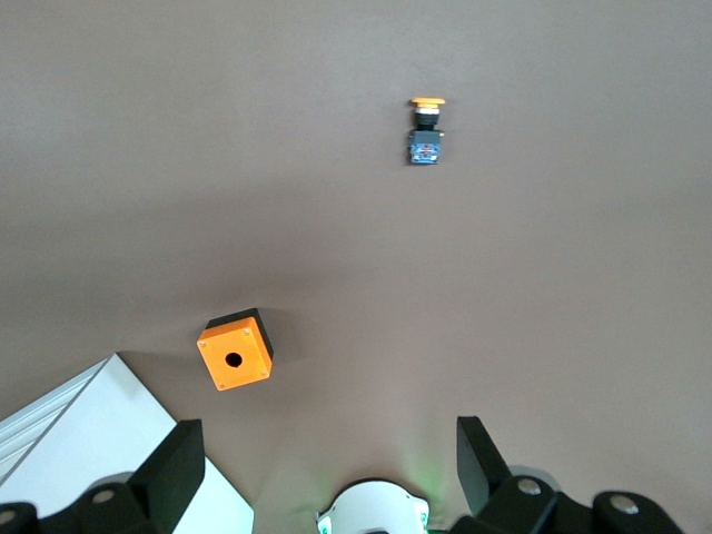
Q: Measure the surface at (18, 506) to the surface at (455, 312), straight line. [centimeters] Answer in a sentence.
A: The actual distance between the surface at (18, 506) and the surface at (455, 312) is close to 57.0 cm.
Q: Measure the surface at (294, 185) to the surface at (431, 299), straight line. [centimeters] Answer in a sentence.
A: The actual distance between the surface at (294, 185) and the surface at (431, 299) is close to 24.8 cm.
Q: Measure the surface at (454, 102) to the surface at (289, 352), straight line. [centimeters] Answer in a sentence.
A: The actual distance between the surface at (454, 102) and the surface at (289, 352) is close to 40.4 cm.
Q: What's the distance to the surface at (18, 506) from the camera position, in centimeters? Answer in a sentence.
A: Measured from the camera, the surface at (18, 506) is 9.9 cm away.
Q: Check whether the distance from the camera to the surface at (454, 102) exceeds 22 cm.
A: Yep
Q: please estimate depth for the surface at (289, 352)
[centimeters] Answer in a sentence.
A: From where the picture was taken, the surface at (289, 352) is about 62.6 cm away.
